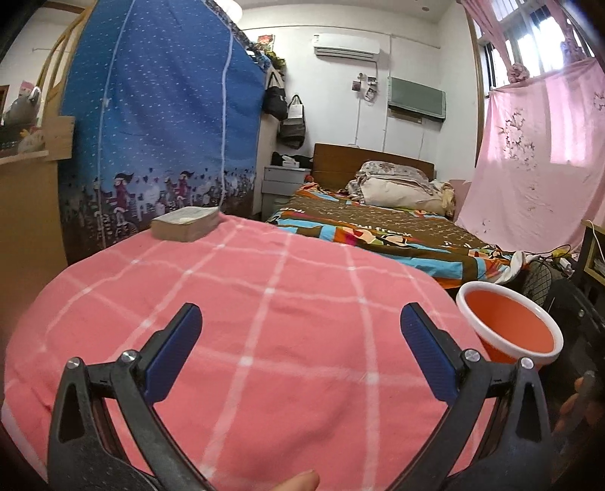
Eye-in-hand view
How far into the scene is the thick book at (185,223), counting from the camera (inches)? Digits only. 14.4
What's the depth to the blue fabric wardrobe at (163,113) (inches)? Digits only. 27.6
Say which is more distant from the camera: the spot at (220,205) or the spot at (300,182). spot at (300,182)
Of the two, the spot at (192,176) and the spot at (336,122), which is closest to the camera? spot at (192,176)
So how far is the blue fabric wardrobe at (163,113) from the thick book at (185,223) (inches)? Digits only. 26.5
Which is closer: the spot at (217,56), the spot at (264,300)? spot at (264,300)
